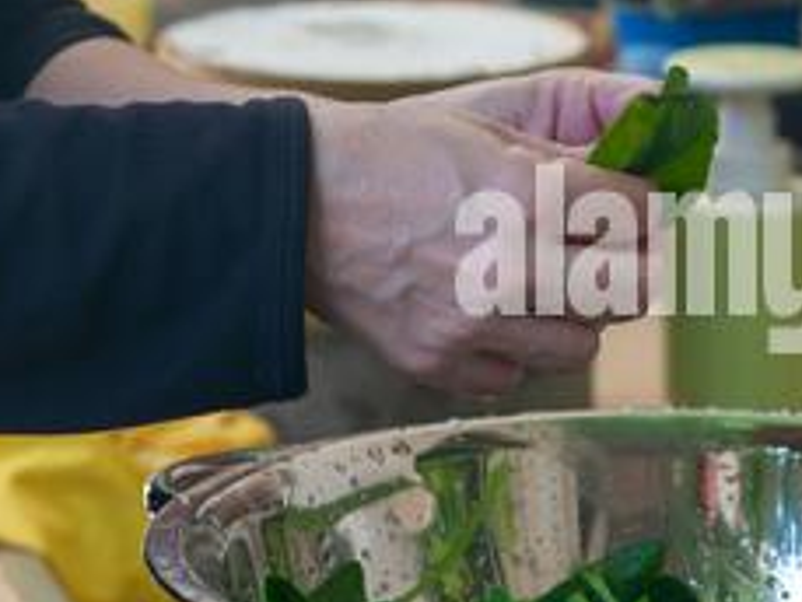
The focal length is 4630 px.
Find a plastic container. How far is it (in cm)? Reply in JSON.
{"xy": [751, 173], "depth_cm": 208.6}
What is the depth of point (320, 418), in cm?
207.9
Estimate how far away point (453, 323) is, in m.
1.306
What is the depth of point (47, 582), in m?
1.963
